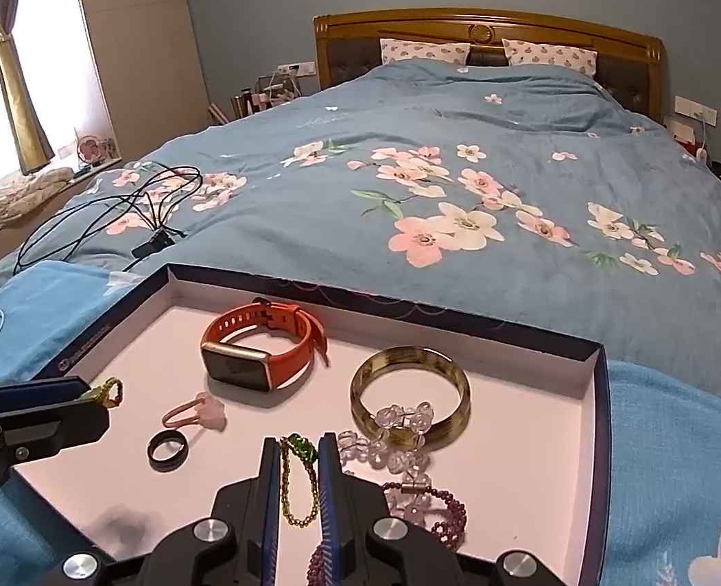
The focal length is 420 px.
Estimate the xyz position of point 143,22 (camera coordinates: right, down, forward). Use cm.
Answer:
(-122.5, -172.9, 195.1)

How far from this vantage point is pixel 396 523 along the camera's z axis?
7.6cm

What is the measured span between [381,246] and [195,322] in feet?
0.785

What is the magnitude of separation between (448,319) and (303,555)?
0.141m

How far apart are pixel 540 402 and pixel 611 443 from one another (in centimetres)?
6.0

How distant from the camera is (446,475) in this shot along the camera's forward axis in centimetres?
17.4

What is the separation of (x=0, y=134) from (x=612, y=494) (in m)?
2.781

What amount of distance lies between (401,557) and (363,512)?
0.057ft

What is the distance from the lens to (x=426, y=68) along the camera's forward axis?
1666mm

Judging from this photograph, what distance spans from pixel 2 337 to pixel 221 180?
0.674 m

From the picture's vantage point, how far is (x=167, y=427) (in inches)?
7.69

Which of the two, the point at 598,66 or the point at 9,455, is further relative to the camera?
the point at 598,66

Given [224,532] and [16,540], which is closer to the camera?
[224,532]

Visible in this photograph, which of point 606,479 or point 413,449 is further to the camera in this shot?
point 413,449

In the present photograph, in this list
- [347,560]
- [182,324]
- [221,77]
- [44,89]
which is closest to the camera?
[347,560]

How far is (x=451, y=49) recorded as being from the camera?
1.709m

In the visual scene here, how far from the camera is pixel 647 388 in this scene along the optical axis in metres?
0.197

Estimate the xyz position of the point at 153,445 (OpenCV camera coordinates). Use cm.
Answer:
(-10.5, 7.7, 18.7)

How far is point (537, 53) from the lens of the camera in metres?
1.521

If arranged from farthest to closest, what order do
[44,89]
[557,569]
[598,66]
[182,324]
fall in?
[44,89] > [598,66] > [182,324] > [557,569]

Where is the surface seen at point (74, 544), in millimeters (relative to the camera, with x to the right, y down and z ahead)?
(-133, 117, 138)

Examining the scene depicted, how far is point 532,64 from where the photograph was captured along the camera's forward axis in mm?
1530

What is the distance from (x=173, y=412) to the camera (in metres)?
0.186
